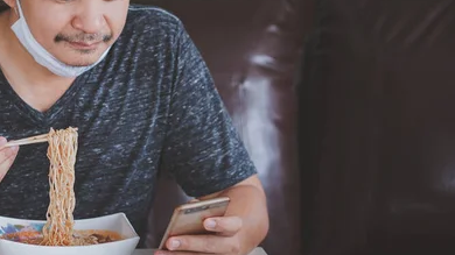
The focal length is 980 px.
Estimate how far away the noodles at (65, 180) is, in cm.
177.2
